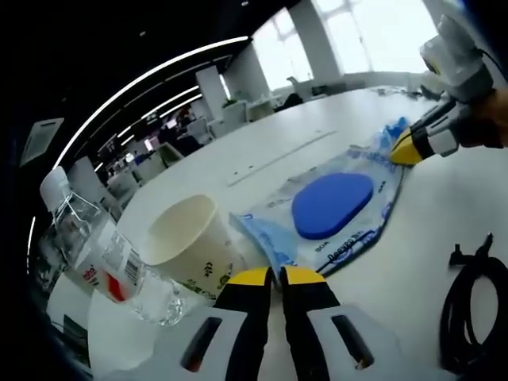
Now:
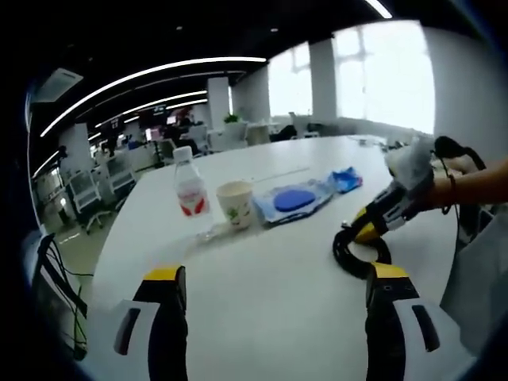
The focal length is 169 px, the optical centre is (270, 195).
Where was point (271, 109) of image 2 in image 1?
[268, 84]
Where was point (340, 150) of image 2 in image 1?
[361, 103]
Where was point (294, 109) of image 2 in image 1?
[293, 75]
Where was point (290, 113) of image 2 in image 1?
[290, 79]
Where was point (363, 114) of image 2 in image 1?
[368, 66]
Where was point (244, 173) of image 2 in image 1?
[239, 161]
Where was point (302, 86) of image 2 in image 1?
[294, 52]
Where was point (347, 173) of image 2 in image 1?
[400, 128]
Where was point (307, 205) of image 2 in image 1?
[363, 210]
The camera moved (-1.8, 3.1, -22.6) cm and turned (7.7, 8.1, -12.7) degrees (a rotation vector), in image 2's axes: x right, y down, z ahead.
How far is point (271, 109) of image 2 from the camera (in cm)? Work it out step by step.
In image 1: (268, 84)
Lens distortion: too large to triangulate
Depth by eye ≈ 416.2 cm
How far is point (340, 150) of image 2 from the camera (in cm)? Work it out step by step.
In image 1: (361, 103)
Lens distortion: too large to triangulate
Depth by eye ≈ 89.8 cm
